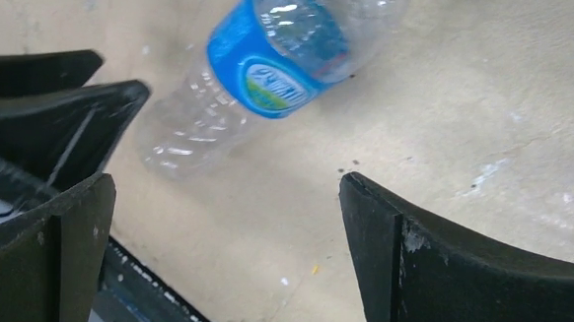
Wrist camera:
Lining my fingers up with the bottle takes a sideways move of 3.6 cm right.
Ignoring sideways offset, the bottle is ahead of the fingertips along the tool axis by 6.7 cm.
